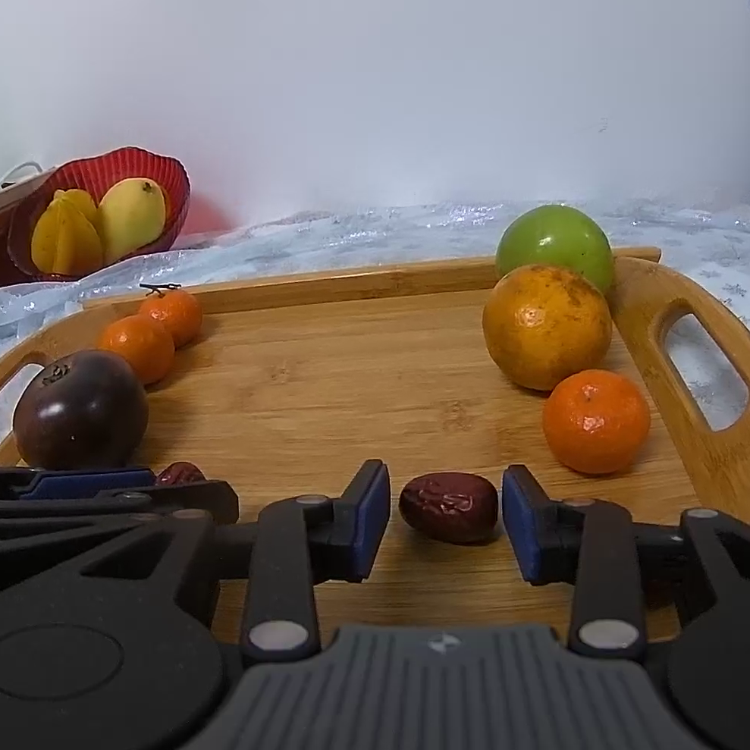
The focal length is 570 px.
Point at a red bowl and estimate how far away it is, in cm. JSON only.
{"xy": [105, 172], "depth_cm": 56.1}
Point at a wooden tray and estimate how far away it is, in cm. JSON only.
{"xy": [340, 385], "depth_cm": 24.9}
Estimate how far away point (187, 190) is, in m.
0.54
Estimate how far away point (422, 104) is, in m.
0.60
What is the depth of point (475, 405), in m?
0.23
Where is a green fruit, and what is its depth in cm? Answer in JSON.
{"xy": [556, 241], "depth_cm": 25.2}
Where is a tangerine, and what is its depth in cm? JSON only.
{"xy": [595, 421], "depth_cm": 17.5}
